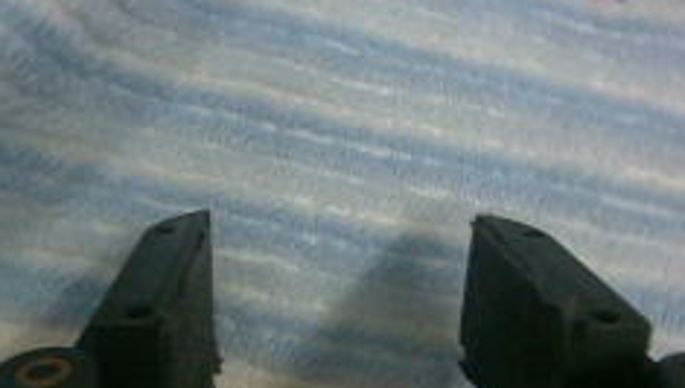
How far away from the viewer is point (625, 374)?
7.4cm

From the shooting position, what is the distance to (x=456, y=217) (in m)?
0.128

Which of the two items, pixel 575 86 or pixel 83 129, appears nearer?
pixel 83 129

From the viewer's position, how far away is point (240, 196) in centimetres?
12.1

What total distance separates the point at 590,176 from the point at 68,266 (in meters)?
0.105

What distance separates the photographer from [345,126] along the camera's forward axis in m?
0.128

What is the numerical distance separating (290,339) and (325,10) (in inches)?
2.62

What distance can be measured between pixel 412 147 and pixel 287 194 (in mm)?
27

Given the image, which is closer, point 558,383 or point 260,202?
point 558,383

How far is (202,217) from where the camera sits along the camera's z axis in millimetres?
96

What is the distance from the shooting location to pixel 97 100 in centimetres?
12.1

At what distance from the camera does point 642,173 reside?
0.138 m

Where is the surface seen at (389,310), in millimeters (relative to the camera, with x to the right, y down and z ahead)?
(9, 22, 121)

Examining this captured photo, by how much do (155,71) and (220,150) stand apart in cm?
2.1

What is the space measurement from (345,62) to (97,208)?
5.7cm

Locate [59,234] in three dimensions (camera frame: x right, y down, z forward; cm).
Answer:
(-5.3, 0.8, 11.3)

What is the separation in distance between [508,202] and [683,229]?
0.122 ft

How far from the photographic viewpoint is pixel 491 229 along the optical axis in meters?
0.097

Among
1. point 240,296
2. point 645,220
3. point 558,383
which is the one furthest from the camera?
point 645,220

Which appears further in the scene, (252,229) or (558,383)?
(252,229)

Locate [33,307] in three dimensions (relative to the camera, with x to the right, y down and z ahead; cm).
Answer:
(-5.7, 2.1, 11.0)

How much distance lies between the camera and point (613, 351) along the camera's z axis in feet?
0.240

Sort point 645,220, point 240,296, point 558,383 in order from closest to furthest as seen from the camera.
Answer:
point 558,383 < point 240,296 < point 645,220
